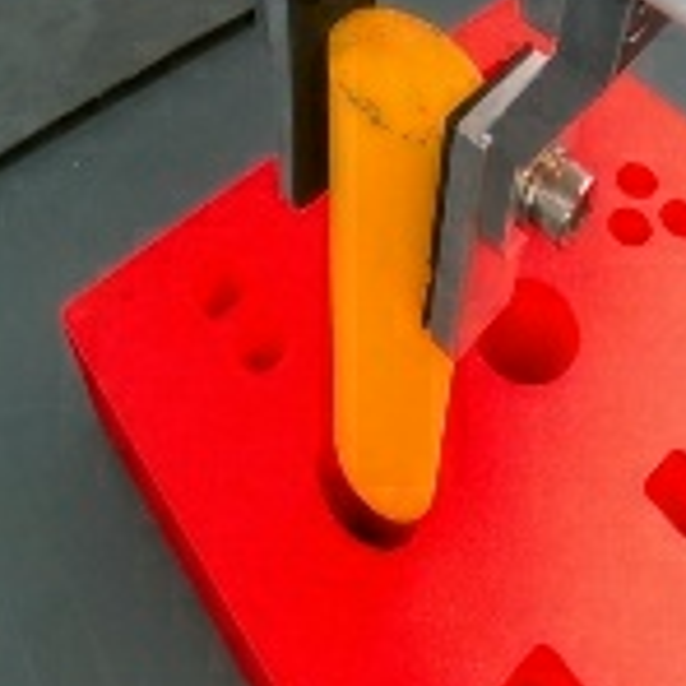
Prompt: closer to camera: the surface at (67,312) or the surface at (234,637)?
Response: surface at (234,637)

Prompt: How far would I have to move to get from the surface at (67,641) to the surface at (67,312) in a straight line (centimeters)? Round it.
Response: 8

Prompt: Give me the range from the camera to the surface at (6,479). (in centimeters) Round it.
Response: 28

Prompt: Which is further into the scene, the surface at (67,641) or the surface at (553,683)?
Response: surface at (67,641)

Prompt: The surface at (553,187) and the surface at (600,632): which of them is farther from the lens?
Response: surface at (600,632)

Prompt: dist the surface at (553,187) to the surface at (6,479) (centimeters)? Round it.
Response: 24

